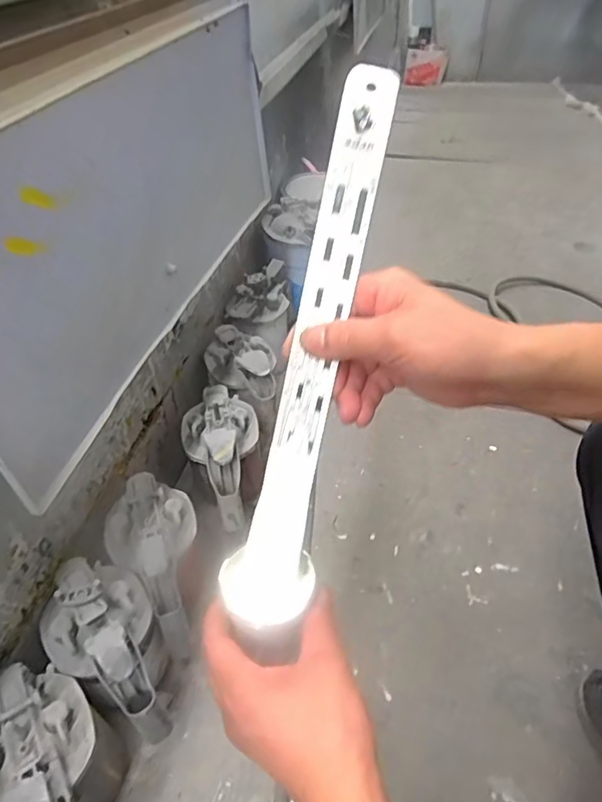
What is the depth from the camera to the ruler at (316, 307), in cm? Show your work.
Edge pixels: (375, 66), (273, 558)
Physical size parallel to the image plane: about 32.1 cm
Size in pixels = sqrt((375 - 273)^2 + (558 - 66)^2) = 502 px
Focal length: about 540 px
Distance = focal length * physical size / size in pixels = 540 * 32.1 / 502 = 34.5 cm
